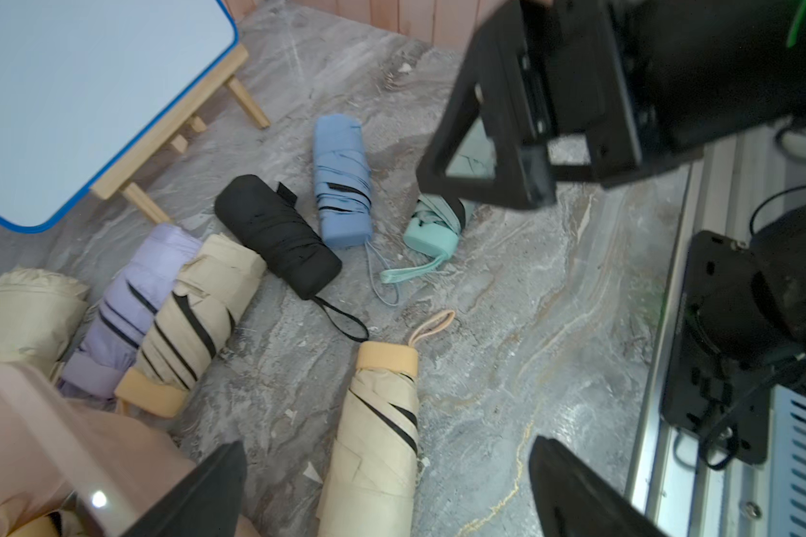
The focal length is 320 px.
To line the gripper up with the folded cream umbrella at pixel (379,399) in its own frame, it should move 0.7cm to the left and 10.9cm down.
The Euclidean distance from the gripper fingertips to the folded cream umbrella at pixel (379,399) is 16.2cm.
